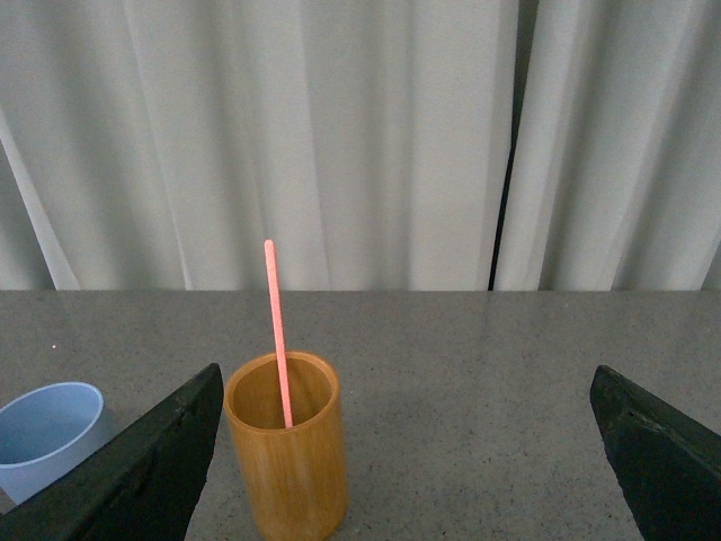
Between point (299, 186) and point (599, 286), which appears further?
point (599, 286)

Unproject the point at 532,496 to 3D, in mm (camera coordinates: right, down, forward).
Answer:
(142, 183, 369)

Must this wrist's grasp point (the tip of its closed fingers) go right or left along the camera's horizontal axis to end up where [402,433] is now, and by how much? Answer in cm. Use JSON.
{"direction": "right", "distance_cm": 3.2}

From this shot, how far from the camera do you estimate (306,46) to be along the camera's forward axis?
501mm

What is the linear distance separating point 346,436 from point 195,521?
0.476 feet

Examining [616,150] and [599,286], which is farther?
[599,286]

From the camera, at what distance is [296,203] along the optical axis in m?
0.598

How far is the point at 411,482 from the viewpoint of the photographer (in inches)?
15.07

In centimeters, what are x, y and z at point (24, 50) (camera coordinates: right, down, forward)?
(-38.6, -26.0, 51.1)

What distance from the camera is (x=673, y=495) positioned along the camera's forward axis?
0.248 feet

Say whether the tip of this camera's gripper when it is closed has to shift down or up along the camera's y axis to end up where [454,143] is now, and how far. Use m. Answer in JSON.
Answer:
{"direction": "up", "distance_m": 0.187}

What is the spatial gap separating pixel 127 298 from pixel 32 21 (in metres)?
0.353

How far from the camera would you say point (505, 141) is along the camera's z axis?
55.7 cm

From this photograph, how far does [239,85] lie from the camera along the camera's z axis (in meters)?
0.550

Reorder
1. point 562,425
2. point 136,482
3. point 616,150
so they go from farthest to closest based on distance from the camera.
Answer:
1. point 616,150
2. point 562,425
3. point 136,482

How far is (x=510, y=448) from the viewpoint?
0.412 m

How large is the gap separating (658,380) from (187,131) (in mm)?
618

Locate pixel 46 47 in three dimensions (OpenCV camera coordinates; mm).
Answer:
(-366, -267, 518)

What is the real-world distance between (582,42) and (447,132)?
17.5cm

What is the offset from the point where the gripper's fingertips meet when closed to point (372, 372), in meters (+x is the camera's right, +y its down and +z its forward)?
(0.005, 0.085, 0.405)

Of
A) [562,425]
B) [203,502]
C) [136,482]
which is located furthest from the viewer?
[562,425]

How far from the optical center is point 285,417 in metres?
0.337

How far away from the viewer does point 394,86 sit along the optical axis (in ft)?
1.764

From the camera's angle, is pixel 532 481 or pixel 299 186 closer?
pixel 532 481

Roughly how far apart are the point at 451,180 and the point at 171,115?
1.162ft

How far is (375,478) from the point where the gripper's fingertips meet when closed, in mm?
325

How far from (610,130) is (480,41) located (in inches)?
7.95
